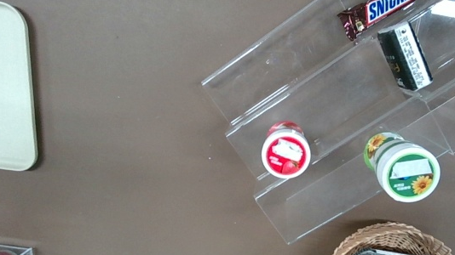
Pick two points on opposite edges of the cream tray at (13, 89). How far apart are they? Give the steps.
Physical size ≈ 26.2 cm
Opposite edges: (18, 9), (18, 171)
Apparent size = 171 − 9 = 162 px
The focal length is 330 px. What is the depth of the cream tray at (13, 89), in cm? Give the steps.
Depth = focal length × physical size / apparent size = 330 × 26.2 / 162 = 53.4 cm
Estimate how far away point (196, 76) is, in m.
0.516
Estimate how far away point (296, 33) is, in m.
0.494
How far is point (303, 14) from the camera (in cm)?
48.7
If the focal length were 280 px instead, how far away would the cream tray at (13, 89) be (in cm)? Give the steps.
Depth = focal length × physical size / apparent size = 280 × 26.2 / 162 = 45.3 cm
